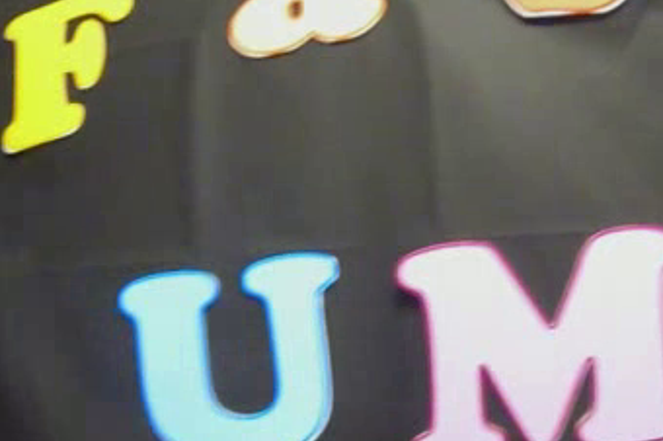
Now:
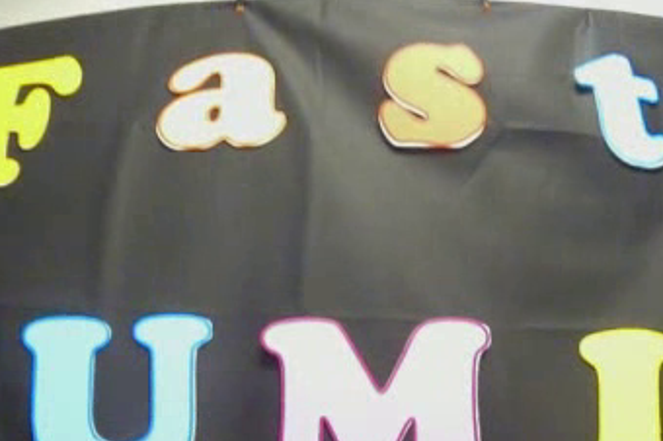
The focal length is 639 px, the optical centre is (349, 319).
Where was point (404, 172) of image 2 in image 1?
[543, 49]
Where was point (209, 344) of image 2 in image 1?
[336, 286]
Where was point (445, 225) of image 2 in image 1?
[604, 109]
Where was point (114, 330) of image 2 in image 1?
[221, 282]
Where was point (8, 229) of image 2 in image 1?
[84, 182]
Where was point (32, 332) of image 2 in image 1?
[129, 296]
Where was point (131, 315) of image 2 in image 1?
[239, 261]
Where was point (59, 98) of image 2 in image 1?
[112, 26]
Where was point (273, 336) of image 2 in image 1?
[411, 270]
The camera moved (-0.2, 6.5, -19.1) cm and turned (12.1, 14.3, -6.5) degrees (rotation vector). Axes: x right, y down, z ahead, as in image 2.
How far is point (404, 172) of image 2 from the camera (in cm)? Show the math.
Match in image 1: (543, 49)
Lens distortion: too large to triangulate
Depth by eye ≈ 105.1 cm
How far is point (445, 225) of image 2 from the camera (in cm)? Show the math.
Match in image 1: (604, 109)
Lens distortion: too large to triangulate
Depth by eye ≈ 102.7 cm
